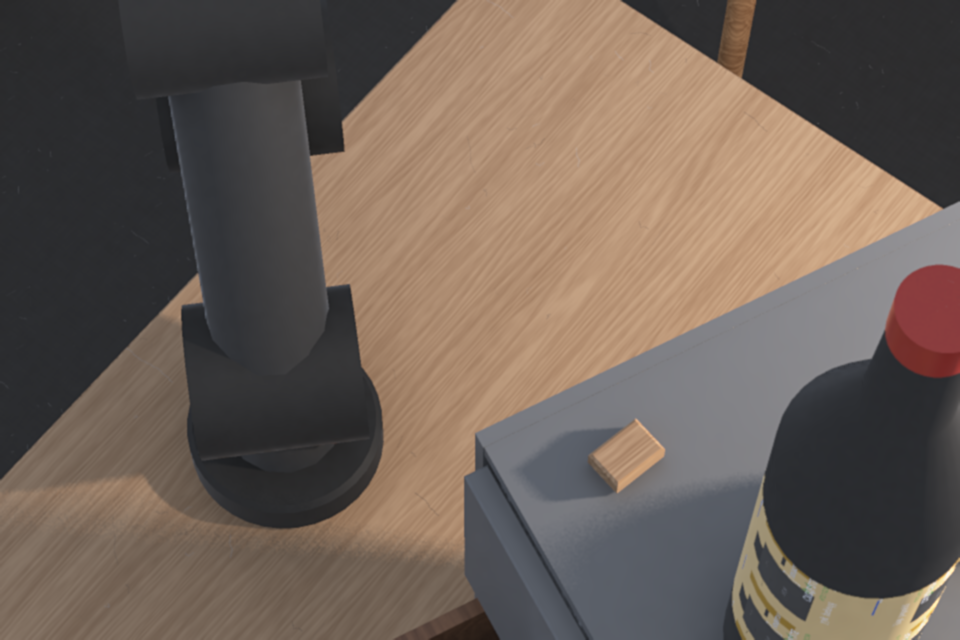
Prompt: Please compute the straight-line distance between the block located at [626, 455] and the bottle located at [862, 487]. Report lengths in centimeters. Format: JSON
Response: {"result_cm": 23.6}

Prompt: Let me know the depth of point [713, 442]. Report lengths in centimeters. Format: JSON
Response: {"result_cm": 102.4}

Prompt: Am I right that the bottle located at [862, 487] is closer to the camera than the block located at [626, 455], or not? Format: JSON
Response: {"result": true}

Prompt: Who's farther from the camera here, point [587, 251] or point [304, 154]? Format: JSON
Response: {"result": "point [587, 251]"}

